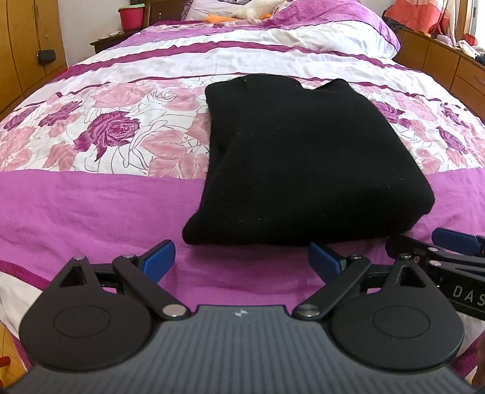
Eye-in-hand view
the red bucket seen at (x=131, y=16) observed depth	139.3 centimeters
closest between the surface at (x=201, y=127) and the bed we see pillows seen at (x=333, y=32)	the surface at (x=201, y=127)
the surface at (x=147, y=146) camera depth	22.9 centimeters
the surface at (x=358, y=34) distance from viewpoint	69.9 centimeters
